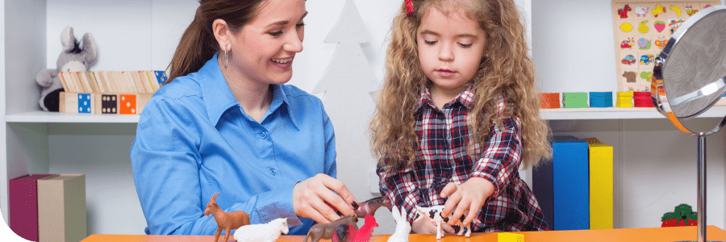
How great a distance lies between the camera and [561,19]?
6.12ft

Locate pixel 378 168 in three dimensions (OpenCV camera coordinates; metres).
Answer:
(0.04, 0.12, 1.31)

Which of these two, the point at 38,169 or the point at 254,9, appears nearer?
the point at 254,9

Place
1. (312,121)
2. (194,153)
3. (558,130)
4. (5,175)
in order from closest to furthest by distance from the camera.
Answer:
(194,153) → (312,121) → (5,175) → (558,130)

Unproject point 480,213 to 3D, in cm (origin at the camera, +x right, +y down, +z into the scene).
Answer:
(26, 21, 116)

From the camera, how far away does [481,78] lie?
1192mm

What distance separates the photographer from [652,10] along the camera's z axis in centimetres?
182

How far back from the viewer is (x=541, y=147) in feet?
3.90

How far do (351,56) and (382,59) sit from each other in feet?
0.43

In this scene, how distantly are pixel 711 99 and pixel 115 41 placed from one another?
1818 millimetres

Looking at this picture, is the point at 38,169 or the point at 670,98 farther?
the point at 38,169

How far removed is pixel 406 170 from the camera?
4.02 ft

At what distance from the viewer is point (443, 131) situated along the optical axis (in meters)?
1.20

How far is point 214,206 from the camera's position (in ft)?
2.30

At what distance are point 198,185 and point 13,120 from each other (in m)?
0.98

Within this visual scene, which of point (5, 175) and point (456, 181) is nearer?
point (456, 181)

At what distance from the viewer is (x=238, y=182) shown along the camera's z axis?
1059mm

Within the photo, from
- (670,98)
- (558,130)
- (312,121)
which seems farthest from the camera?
(558,130)

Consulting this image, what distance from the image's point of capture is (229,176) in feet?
3.44

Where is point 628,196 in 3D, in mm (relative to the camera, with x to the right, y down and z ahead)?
(1015, 288, 1972)

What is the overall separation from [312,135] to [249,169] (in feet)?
0.60

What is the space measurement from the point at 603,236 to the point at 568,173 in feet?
2.98

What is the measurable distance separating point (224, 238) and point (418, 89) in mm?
690
